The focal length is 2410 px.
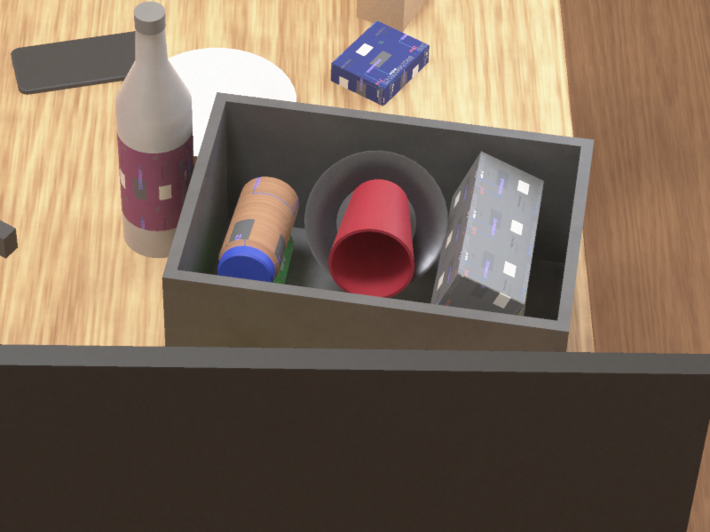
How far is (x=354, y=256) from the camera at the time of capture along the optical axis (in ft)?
7.639

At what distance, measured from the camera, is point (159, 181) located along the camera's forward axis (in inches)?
95.05

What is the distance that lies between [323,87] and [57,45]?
0.304 meters

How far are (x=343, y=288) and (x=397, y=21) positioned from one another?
0.544 m

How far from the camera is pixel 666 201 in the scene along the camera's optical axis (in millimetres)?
3610

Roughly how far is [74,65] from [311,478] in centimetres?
96.3

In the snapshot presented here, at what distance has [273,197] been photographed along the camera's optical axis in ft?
7.853

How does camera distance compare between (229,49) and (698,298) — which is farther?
(698,298)

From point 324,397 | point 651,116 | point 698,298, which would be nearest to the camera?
point 324,397

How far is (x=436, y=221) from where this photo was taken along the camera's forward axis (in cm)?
236.7

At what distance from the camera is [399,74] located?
266.1cm

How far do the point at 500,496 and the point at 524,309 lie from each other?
546mm

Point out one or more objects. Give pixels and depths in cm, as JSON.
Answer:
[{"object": "jar", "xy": [259, 230], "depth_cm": 235.1}, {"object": "phone", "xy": [74, 63], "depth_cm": 268.6}]

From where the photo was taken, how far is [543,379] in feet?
5.789

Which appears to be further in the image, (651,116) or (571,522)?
(651,116)

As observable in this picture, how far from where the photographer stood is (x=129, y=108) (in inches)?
92.93

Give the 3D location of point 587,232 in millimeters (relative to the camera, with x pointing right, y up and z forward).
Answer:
(344, 49, 3561)

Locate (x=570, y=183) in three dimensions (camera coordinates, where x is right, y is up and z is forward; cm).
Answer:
(21.6, 8.3, 241.8)
